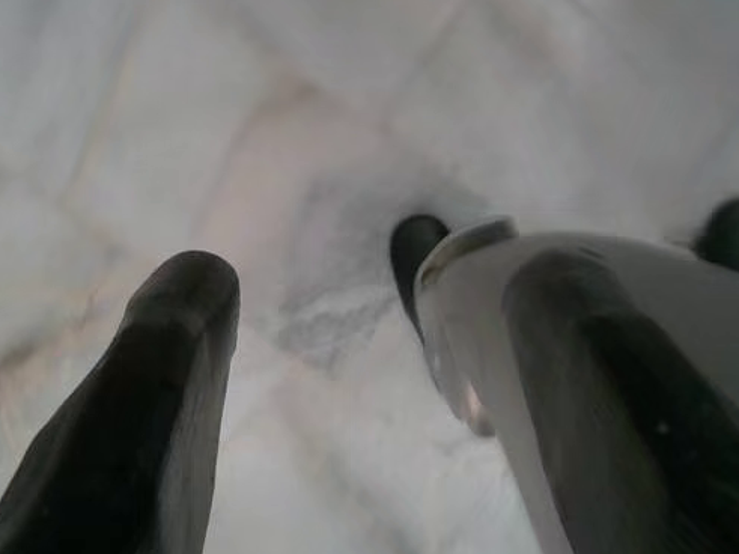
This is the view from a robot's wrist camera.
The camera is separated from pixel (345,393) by 59.0 cm.
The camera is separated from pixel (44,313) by 57.6 cm.
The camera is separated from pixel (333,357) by 58.5 cm.
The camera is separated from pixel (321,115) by 55.4 cm.
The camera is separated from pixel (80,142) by 55.0 cm.
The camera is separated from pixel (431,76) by 55.2 cm.
